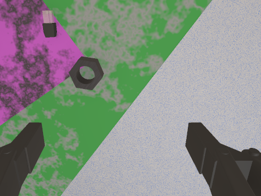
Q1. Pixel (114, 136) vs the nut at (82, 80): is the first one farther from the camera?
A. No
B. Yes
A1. B

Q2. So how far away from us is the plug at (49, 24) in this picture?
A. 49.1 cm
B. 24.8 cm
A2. B

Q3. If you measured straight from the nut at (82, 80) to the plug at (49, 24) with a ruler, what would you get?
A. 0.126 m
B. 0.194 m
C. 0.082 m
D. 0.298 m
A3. C

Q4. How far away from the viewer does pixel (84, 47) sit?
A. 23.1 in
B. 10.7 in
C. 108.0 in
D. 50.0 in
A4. B

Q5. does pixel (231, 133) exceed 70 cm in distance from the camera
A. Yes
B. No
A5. A

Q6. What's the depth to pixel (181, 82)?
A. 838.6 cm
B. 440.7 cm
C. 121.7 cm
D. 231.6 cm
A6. C

